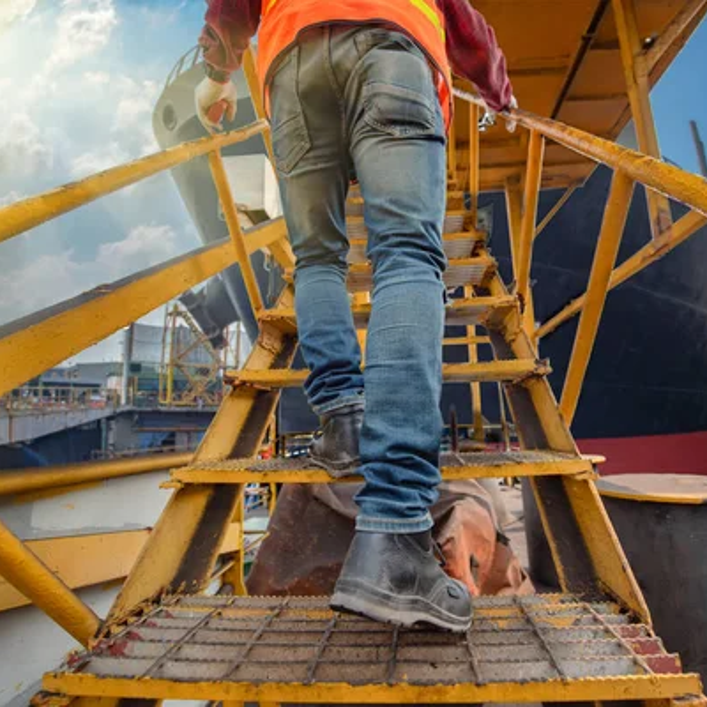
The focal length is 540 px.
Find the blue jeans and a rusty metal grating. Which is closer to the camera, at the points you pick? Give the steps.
Blue jeans: pixel (405, 248), depth ≈ 91.1 cm
Rusty metal grating: pixel (377, 647), depth ≈ 79.8 cm
Comparison: 79.8 < 91.1
Closer to the camera: rusty metal grating
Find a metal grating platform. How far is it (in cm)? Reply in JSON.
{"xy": [448, 467], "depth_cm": 96.2}
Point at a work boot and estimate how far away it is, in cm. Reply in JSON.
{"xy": [402, 584], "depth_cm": 77.3}
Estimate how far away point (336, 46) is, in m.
0.945
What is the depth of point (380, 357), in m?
0.850
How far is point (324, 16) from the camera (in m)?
0.937
